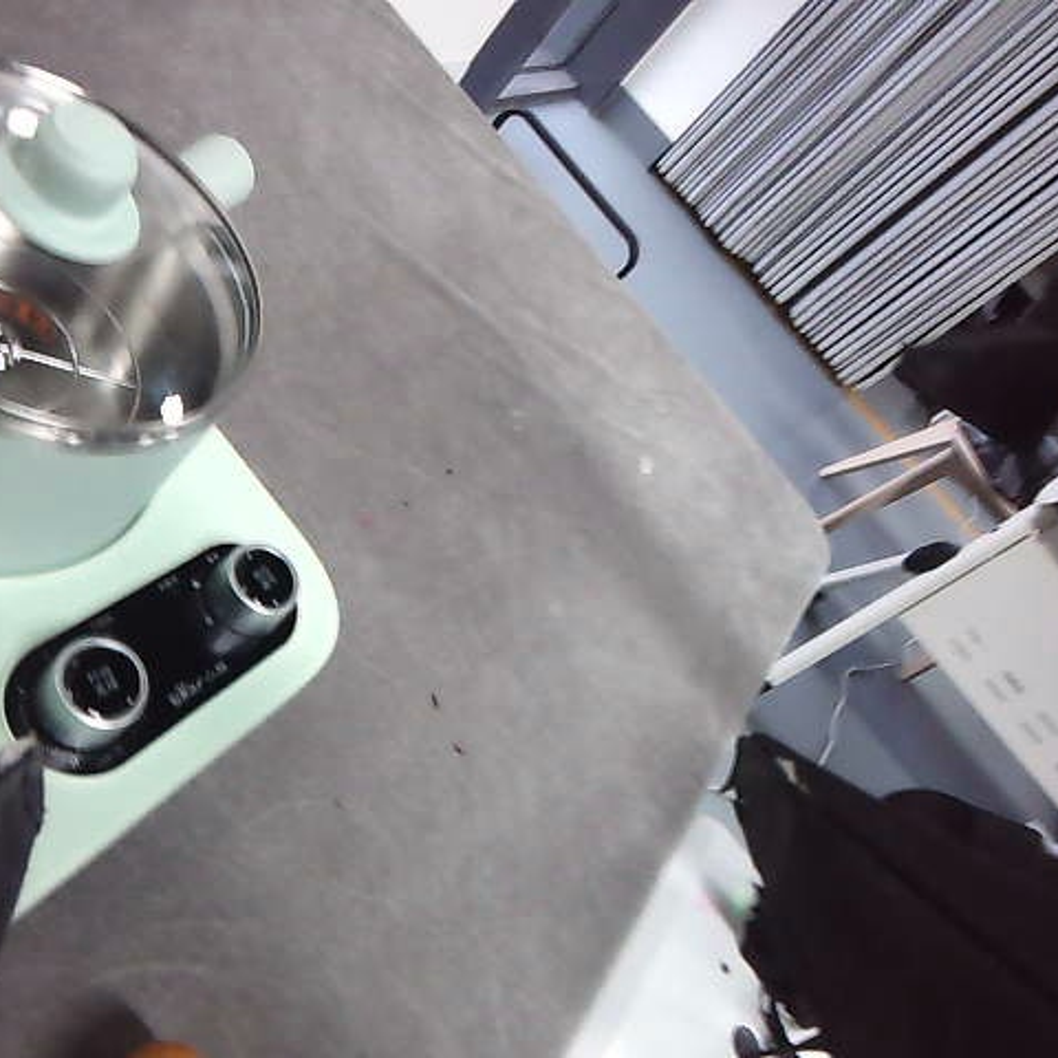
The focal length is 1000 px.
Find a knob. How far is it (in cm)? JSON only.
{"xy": [95, 677], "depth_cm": 33.9}
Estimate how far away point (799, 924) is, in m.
0.106
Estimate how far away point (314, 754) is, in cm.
46.5
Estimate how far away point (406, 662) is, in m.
0.528
